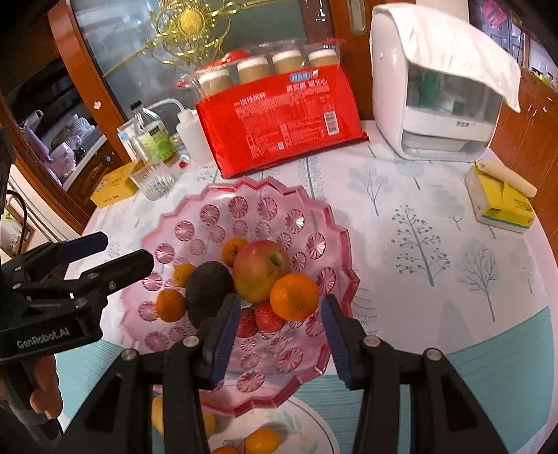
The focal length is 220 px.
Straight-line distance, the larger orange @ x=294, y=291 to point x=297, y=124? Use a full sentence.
The estimated distance from point x=297, y=124 to the larger orange @ x=294, y=291 is 28.3 cm.
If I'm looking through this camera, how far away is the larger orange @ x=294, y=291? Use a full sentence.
The larger orange @ x=294, y=291 has a depth from the camera of 18.4 cm.
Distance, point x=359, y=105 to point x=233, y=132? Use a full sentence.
A string stretched from point x=359, y=105 to point x=233, y=132 would measure 31.1 cm.
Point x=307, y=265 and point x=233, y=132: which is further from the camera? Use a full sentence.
Comparing how far point x=307, y=265 and point x=233, y=132 are from the camera, the farther is point x=233, y=132.
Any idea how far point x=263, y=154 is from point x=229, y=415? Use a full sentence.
The actual distance between point x=263, y=154 and point x=229, y=415 is close to 36.5 cm.
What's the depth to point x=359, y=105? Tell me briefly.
The image puts point x=359, y=105 at a depth of 43.7 cm.
